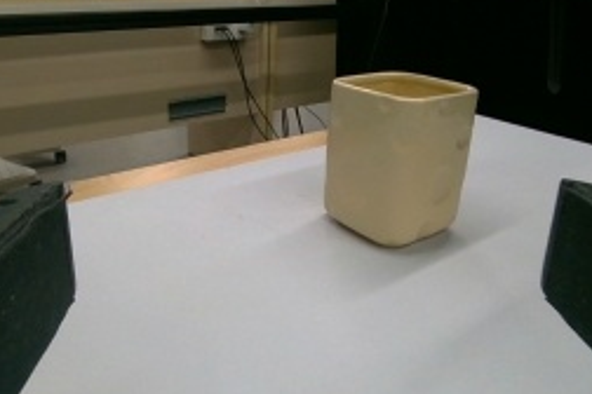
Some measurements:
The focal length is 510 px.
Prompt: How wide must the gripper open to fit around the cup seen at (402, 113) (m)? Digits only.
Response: 0.097

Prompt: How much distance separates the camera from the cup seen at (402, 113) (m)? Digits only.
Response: 0.321

